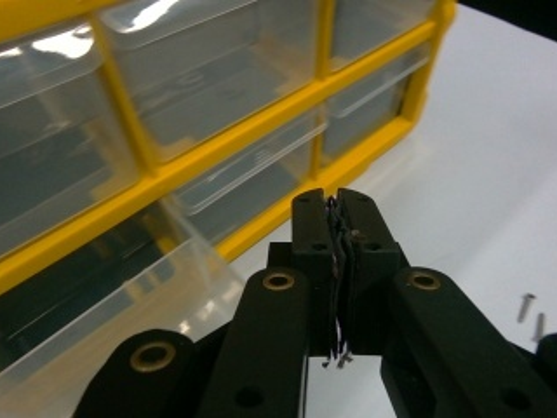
<question>How far into the scene is point <446, 324>, counting from the camera? Reply in plain English.</question>
<answer>Point <446, 324> sits about 62 mm away.</answer>
<question>Kindly provide the distance between point <517, 187> and point <479, 363>. Reply in plain English.</question>
<answer>About 346 mm apart.</answer>
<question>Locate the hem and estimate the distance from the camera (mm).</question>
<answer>I don't see any hem in this image.</answer>
<question>Find the yellow drawer cabinet. Give the pixel, then the depth in mm.</question>
<answer><188, 166>, 201 mm</answer>
